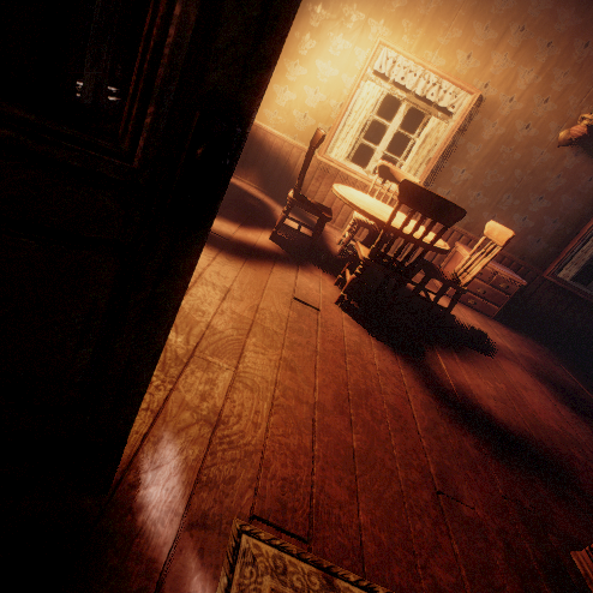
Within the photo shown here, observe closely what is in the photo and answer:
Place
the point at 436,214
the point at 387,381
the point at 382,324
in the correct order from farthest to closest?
the point at 382,324, the point at 436,214, the point at 387,381

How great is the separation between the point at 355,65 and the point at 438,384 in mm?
4440

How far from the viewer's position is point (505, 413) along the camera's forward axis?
3318 millimetres

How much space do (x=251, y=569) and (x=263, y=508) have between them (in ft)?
0.80

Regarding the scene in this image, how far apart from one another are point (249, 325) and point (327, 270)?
1.93 metres

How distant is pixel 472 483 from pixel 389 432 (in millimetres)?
543

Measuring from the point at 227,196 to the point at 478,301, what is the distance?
3959 mm

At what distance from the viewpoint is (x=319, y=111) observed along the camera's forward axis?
565 centimetres

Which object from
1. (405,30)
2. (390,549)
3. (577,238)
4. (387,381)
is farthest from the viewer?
(577,238)

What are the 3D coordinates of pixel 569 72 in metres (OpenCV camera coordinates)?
(3.46, -2.85, 5.33)

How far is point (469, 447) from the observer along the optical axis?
2.58 metres

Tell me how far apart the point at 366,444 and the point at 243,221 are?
295cm

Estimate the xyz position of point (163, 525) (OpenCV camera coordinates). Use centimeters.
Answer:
(-44, 76, 121)

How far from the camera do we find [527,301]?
656 centimetres

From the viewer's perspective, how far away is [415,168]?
584 cm

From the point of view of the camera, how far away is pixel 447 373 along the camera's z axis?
3429 mm

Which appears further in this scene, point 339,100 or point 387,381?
point 339,100

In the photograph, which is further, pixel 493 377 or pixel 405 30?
pixel 405 30

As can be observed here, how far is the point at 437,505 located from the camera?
1.95 metres

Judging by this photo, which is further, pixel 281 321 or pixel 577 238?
pixel 577 238

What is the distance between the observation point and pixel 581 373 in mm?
5730

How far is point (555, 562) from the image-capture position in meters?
2.02

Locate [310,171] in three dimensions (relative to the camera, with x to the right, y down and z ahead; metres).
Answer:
(0.19, -1.88, 5.94)
